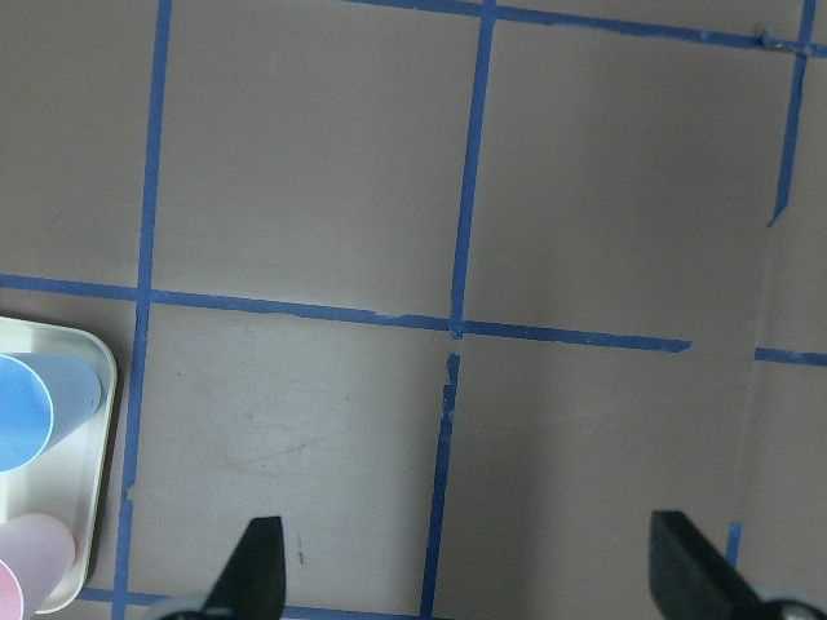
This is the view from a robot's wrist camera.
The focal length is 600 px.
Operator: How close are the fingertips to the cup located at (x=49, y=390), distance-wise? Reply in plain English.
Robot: It's 0.325 m.
